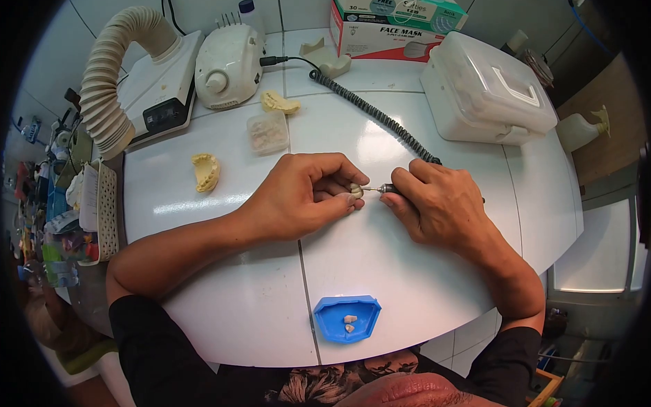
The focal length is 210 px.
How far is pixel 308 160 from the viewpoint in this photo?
0.682ft

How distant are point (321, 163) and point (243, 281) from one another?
18.4 centimetres

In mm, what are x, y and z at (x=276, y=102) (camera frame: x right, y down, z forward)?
(-72, -146, 278)

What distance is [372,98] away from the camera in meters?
0.303

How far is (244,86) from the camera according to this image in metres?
0.263

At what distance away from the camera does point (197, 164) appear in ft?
0.851

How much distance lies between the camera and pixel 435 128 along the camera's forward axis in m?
0.296

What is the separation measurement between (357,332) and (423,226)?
162 millimetres

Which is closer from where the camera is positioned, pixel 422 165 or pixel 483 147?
pixel 422 165

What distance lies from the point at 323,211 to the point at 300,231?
0.031 metres

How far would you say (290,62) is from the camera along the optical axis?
310 millimetres

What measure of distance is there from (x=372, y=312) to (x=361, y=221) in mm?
123

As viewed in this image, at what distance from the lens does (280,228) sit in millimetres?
199

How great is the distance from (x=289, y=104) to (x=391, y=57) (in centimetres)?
21.4

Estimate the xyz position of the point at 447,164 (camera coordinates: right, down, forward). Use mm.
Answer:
(198, -62, 301)

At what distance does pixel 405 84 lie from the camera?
1.016ft

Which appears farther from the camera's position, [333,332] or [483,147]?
[483,147]

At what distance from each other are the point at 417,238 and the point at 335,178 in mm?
124

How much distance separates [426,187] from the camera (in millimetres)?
212

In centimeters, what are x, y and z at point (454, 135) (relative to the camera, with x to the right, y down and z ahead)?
(20.1, -10.4, 27.4)
